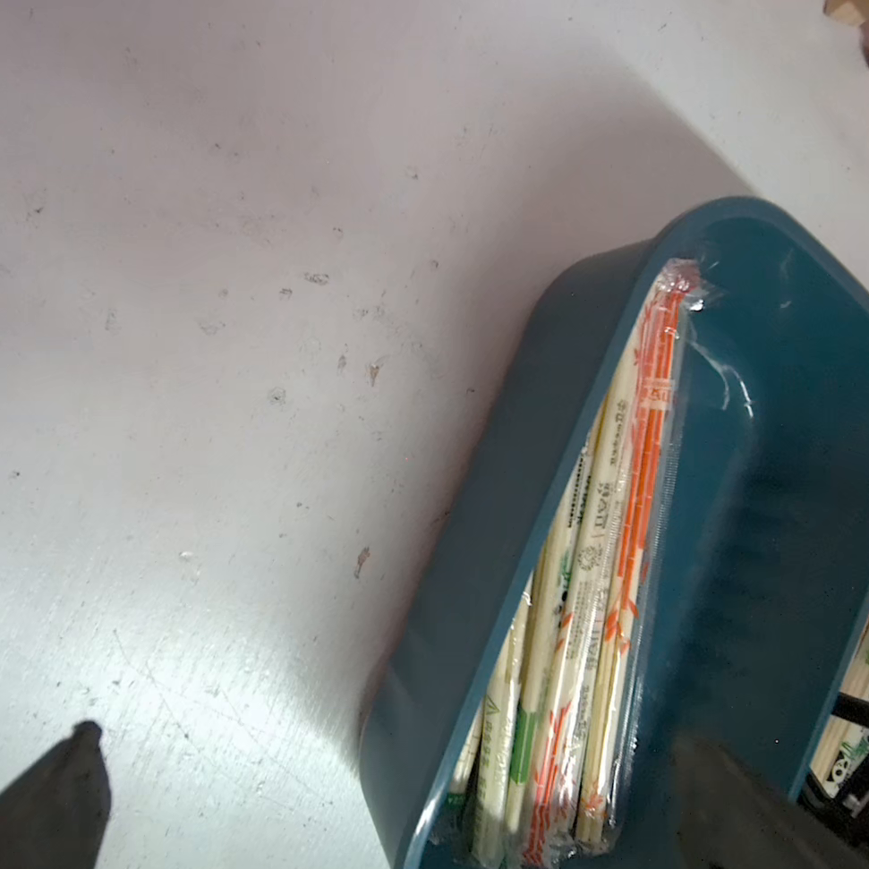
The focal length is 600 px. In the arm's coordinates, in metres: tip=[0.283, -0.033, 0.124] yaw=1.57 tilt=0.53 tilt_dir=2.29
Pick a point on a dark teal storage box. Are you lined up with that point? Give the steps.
Dark teal storage box: at (800, 370)
Spot straight below the gripper: (242, 560)
Offset right in the image: about 0.230 m
Offset up in the image: about 0.056 m
Image right, in the arm's axes = (cos(yaw), sin(yaw)) = (cos(1.57), sin(1.57)) = (0.001, 1.000)
Image up, in the arm's axes = (-sin(yaw), cos(yaw)) = (-1.000, 0.001)
Move = offset right * image right + offset up * image up = 0.230 * (0.001, 1.000) + 0.056 * (-1.000, 0.001) = (-0.056, 0.230) m
Target = tip + move = (0.283, -0.033) + (-0.056, 0.230) = (0.227, 0.197) m
Distance to move = sqrt((-0.056)^2 + 0.230^2) = 0.237 m
Lined up (within 0.02 m)? 0.237 >= 0.02, so no
